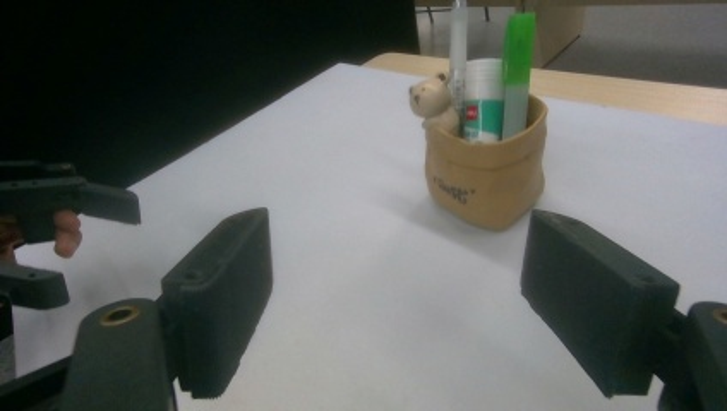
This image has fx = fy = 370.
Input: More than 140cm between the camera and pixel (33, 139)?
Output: No
